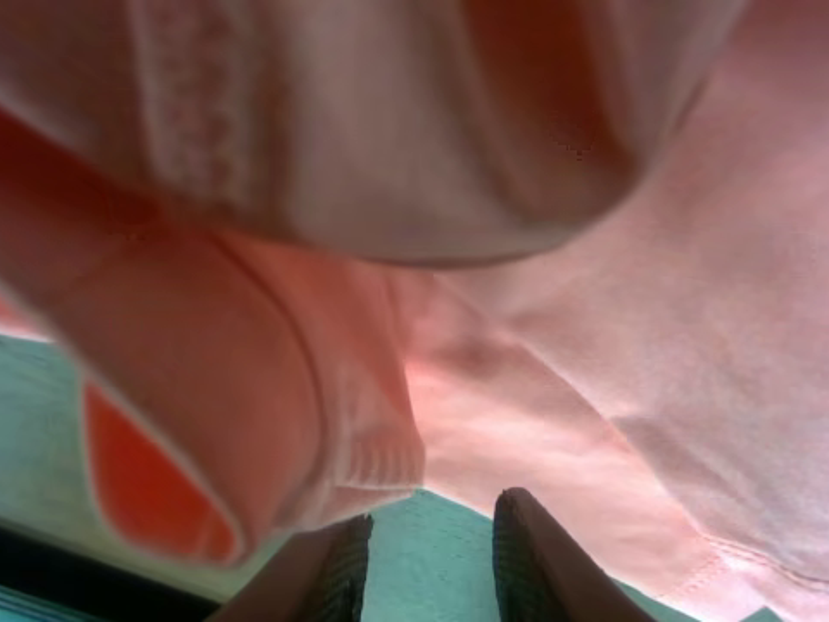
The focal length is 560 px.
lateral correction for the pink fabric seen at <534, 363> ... right
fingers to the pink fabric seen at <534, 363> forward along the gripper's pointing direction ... 0.013 m
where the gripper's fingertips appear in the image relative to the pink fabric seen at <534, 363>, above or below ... below
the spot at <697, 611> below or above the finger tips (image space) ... below
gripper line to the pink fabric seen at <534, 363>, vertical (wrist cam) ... up: 0.022 m
